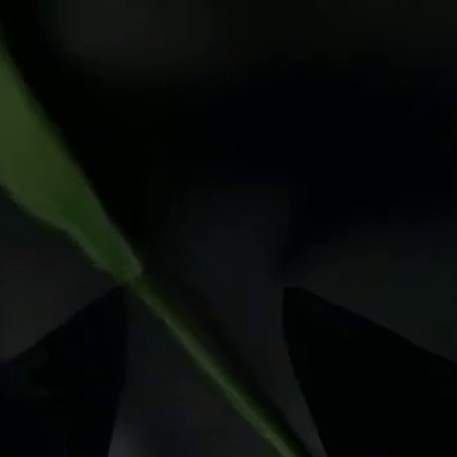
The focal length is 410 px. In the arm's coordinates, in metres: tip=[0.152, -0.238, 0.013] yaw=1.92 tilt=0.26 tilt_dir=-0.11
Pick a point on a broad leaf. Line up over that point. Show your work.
Broad leaf: at (0, 127)
Spot straight below the gripper: (209, 263)
Gap right in the image ≈ -0.048 m
Gap up in the image ≈ 0.046 m
Image right, in the arm's axes = (cos(yaw), sin(yaw)) = (cos(1.92), sin(1.92)) = (-0.342, 0.940)
Image up, in the arm's axes = (-sin(yaw), cos(yaw)) = (-0.940, -0.342)
Move = gap right · image right + gap up · image up = -0.048 · (-0.342, 0.940) + 0.046 · (-0.940, -0.342) = (-0.027, -0.061) m
New position = tip + move = (0.152, -0.238) + (-0.027, -0.061) = (0.125, -0.299) m
Distance to move = √((-0.027)² + (-0.061)²) = 0.067 m
Lined up before moving (within 0.02 m)? 0.067 ≥ 0.02, so no
